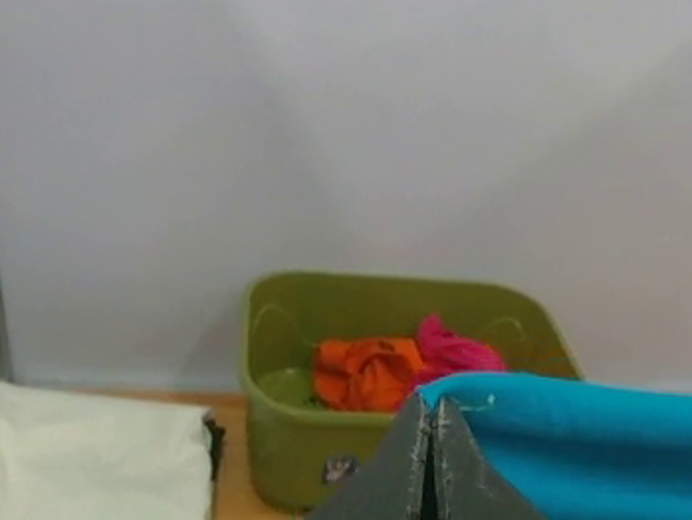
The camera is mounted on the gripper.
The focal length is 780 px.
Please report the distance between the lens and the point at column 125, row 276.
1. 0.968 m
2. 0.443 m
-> 1
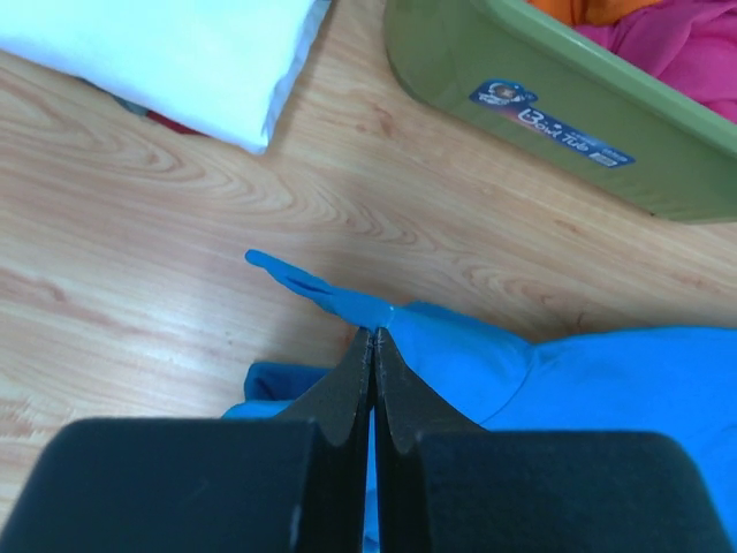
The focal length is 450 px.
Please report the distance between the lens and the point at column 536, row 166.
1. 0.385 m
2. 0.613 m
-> 1
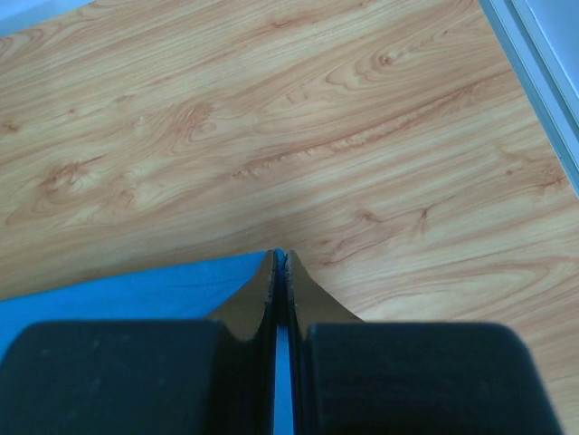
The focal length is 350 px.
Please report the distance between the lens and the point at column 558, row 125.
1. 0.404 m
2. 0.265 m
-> 2
